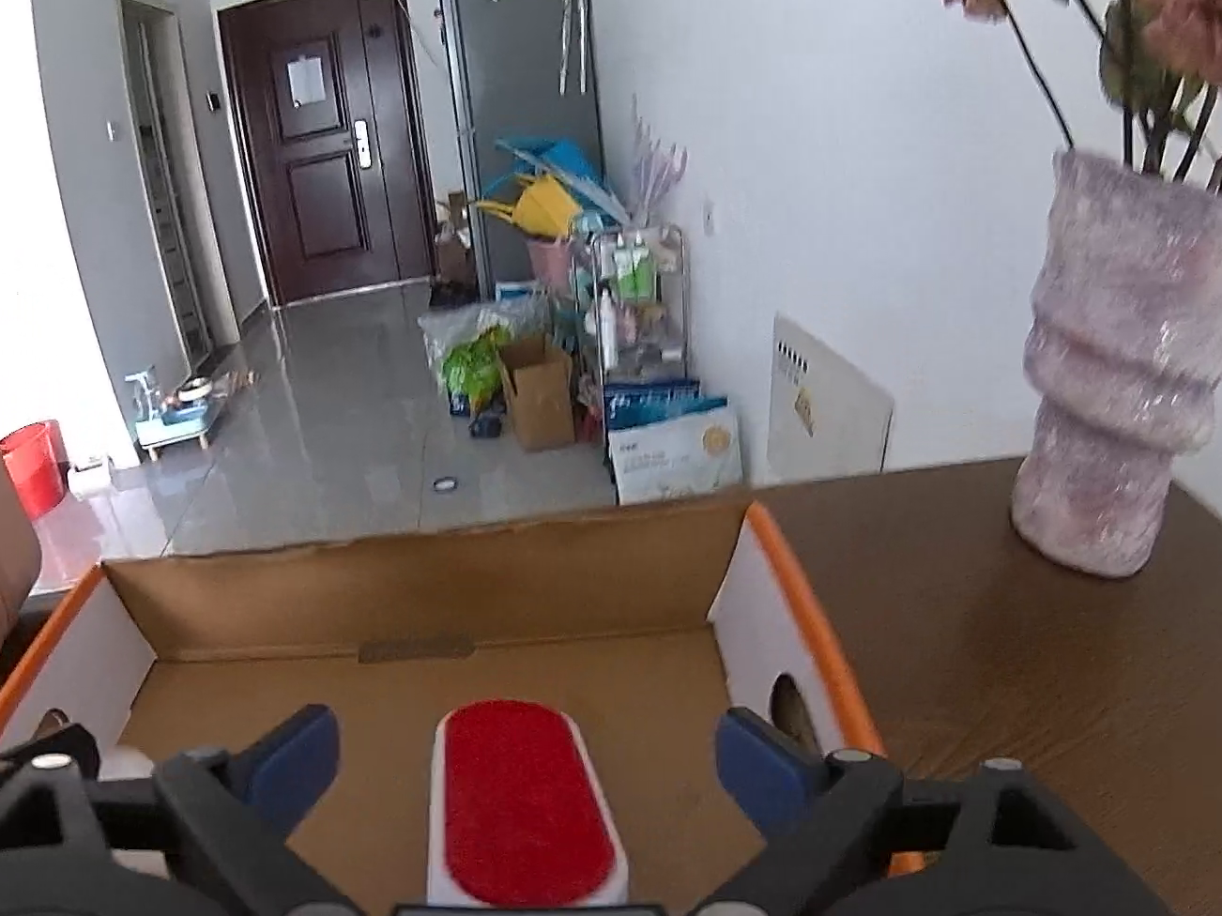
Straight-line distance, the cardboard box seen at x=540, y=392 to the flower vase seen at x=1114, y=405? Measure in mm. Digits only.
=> 1817
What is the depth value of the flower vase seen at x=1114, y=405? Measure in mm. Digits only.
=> 263
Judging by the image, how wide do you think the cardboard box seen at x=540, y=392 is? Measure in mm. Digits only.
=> 194
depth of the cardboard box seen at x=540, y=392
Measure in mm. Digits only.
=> 2016
